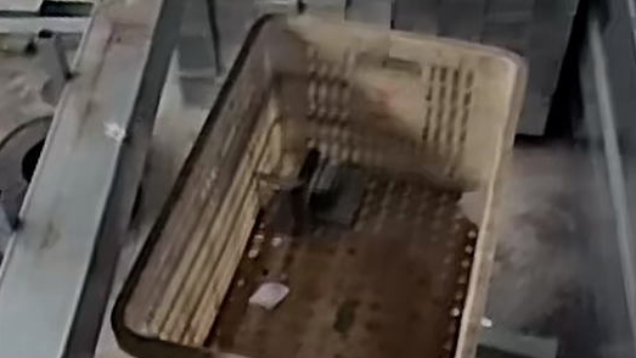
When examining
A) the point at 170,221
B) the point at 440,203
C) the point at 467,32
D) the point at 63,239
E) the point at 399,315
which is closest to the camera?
the point at 63,239

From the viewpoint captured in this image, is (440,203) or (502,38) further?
(502,38)

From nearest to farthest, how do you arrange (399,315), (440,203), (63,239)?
(63,239) → (399,315) → (440,203)

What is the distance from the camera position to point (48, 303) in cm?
82.5

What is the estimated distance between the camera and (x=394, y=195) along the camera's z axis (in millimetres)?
1393

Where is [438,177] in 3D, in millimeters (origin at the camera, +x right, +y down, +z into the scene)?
(168, -2, 1350)

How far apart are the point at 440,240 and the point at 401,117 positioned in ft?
0.569

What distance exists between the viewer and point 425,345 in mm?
1229

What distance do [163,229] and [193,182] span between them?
7.4cm

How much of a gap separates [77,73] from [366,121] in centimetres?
45.5

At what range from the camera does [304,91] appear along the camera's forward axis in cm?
134.0

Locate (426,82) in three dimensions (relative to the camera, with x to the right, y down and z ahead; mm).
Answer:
(139, -124, 1241)

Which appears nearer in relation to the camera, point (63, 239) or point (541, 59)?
point (63, 239)

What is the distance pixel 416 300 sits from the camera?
124.6cm

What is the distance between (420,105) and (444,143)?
2.67 inches

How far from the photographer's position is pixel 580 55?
1.668 m

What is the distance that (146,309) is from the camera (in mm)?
1004

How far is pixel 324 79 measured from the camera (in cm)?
128.9

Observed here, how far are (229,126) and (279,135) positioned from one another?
21.1 centimetres

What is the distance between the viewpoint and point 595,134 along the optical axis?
1582mm

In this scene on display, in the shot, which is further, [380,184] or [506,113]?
[380,184]

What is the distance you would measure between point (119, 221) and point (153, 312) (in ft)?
0.382

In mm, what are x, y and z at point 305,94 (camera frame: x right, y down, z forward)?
(-17, -117, 1341)
